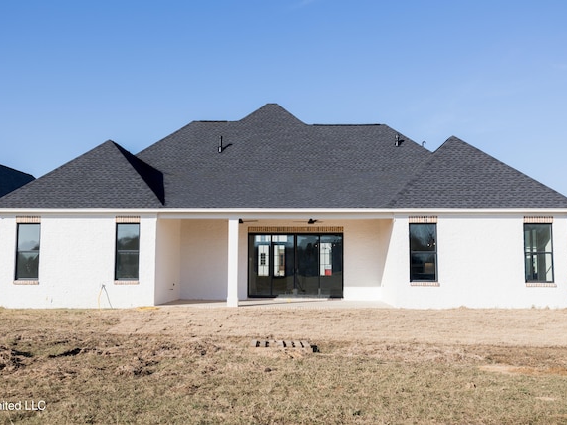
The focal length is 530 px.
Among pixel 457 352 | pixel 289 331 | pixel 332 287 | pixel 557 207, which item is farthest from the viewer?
pixel 332 287

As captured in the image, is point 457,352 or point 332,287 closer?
point 457,352

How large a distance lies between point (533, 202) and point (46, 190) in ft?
53.7

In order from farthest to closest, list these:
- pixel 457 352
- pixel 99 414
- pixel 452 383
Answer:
1. pixel 457 352
2. pixel 452 383
3. pixel 99 414

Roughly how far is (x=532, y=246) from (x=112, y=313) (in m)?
13.7

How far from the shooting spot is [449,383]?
796 cm

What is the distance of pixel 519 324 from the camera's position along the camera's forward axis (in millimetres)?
14281

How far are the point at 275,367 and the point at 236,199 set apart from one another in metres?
10.1

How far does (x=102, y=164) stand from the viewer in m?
19.2

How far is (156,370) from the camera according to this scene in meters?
8.66

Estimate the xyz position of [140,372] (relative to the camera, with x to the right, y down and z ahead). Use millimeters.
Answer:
(-2295, 2565, 8480)

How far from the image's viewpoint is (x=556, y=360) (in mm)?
10008

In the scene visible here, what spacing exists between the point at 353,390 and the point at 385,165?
14.3m

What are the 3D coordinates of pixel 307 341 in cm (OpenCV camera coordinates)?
(52, 282, 1161)

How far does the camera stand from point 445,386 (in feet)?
25.6

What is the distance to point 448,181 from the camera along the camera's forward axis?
18.4 metres

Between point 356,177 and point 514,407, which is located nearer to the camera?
point 514,407

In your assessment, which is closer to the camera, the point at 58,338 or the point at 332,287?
the point at 58,338

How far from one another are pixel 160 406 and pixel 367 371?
3.55m

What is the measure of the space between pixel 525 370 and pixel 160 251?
12.2 metres

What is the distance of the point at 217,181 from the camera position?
64.8 feet

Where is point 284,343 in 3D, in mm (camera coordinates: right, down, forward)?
(20, 2763, 11181)

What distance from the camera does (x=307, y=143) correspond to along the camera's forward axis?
72.4ft
